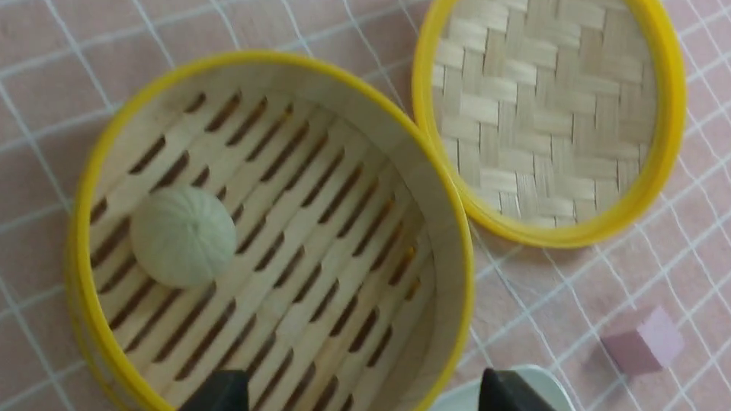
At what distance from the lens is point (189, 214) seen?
332 mm

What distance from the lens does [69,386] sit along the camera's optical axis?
340mm

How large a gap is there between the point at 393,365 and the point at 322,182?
0.118 meters

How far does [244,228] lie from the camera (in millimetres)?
386

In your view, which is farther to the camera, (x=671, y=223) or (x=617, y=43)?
(x=671, y=223)

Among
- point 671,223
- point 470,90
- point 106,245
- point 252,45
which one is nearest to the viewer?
point 106,245

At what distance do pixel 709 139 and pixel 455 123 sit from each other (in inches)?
11.67

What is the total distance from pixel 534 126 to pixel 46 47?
34.1 cm

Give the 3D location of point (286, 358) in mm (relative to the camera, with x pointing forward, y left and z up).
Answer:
(378, 44, -85)

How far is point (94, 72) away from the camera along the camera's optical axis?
0.399m

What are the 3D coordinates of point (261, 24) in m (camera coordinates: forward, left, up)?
(0.465, 0.070, 0.121)

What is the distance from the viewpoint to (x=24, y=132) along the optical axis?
1.214ft

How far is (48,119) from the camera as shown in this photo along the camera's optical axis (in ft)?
1.241

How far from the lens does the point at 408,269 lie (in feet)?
1.407

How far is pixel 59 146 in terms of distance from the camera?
1.235 ft

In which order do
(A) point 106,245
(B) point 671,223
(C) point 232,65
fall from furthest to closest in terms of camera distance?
(B) point 671,223 → (C) point 232,65 → (A) point 106,245

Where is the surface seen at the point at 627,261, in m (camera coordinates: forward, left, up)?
(0.556, -0.208, -0.045)

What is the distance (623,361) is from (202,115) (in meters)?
0.348

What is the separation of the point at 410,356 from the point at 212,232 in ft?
0.470

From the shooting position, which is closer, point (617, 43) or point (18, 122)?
point (18, 122)

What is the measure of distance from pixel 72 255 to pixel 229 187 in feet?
0.322

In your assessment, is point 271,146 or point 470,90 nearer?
point 271,146

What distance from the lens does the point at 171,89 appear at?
36.6cm
